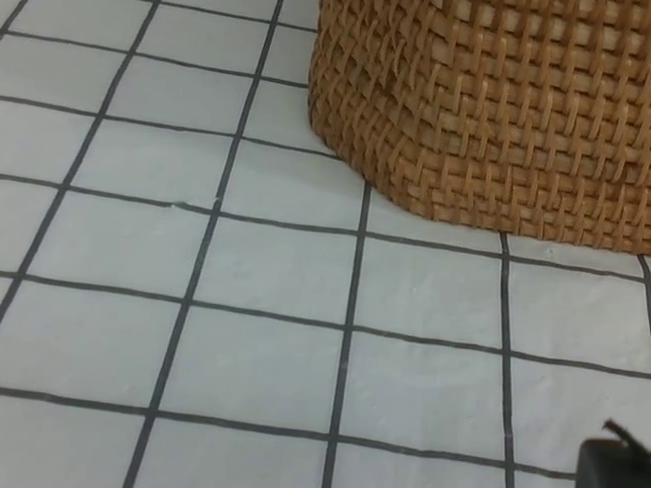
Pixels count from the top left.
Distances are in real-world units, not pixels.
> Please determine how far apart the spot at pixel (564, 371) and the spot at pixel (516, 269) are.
0.043 m
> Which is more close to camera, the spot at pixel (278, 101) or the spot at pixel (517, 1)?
The spot at pixel (517, 1)
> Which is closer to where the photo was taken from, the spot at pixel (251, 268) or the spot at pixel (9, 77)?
The spot at pixel (251, 268)
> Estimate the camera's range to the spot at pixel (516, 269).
0.298 m
